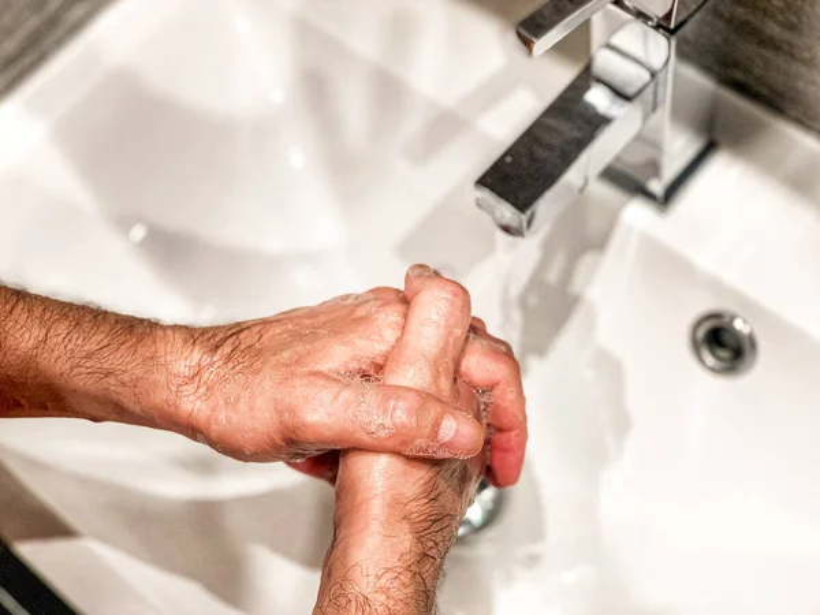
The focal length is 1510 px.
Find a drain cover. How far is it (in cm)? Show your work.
Position in the image: (725, 343)
Edge pixels: (697, 320), (750, 365)
Size in pixels = √((750 - 697)² + (365 - 320)²) = 70 px
Real size ≈ 3.1 cm
Depth = focal length · real size / size in pixels = 1510 · 3.1 / 70 = 66.9 cm
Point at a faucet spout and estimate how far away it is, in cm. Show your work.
Position in the image: (578, 131)
Edge pixels: (496, 222), (663, 36)
Size in pixels = √((663 - 496)² + (222 - 36)²) = 250 px
Real size ≈ 9.9 cm
Depth = focal length · real size / size in pixels = 1510 · 9.9 / 250 = 59.8 cm
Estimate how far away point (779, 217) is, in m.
0.661
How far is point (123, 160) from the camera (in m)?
0.729
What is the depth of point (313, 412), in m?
0.559
